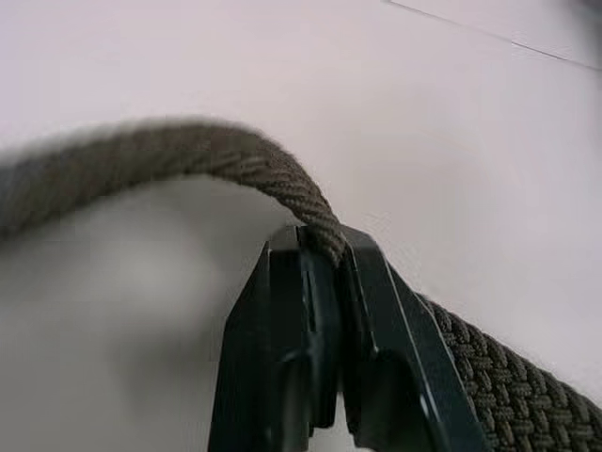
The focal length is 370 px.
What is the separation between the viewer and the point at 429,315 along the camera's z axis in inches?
2.42

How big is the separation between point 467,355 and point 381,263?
3.9 cm

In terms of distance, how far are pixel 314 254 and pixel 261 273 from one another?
0.011 m

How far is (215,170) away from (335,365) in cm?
4.4

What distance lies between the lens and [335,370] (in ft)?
0.202

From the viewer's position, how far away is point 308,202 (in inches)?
2.93

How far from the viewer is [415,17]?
14.2 centimetres

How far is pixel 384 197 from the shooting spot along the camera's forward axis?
0.364 feet

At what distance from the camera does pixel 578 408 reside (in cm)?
8.4

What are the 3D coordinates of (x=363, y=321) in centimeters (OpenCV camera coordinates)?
(1.0, 1.5, 6.0)

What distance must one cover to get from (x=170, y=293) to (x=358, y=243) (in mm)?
44

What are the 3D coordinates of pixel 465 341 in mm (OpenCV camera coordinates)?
(40, 28, 89)

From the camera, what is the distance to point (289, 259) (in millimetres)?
66

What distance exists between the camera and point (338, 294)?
0.066m

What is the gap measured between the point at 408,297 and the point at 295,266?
0.066 feet

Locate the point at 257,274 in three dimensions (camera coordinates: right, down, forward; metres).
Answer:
(-0.007, 0.009, 0.065)

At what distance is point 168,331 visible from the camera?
3.18 inches
